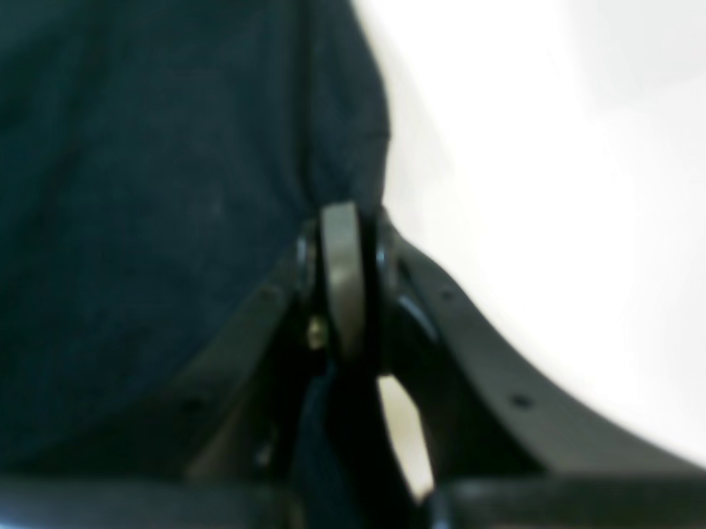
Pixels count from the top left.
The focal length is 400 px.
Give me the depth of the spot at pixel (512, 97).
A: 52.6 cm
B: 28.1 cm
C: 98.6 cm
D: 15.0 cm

D: 15.0 cm

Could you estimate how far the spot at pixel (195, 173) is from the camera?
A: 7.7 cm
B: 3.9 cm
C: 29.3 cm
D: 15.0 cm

D: 15.0 cm

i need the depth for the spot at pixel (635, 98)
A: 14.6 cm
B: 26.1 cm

A: 14.6 cm

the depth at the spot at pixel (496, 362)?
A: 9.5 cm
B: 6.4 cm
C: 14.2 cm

B: 6.4 cm

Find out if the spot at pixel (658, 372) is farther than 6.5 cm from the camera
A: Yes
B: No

A: Yes

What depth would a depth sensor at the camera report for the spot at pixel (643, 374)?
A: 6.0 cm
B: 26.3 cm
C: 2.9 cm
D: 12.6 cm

D: 12.6 cm

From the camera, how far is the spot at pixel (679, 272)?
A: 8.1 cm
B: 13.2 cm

B: 13.2 cm

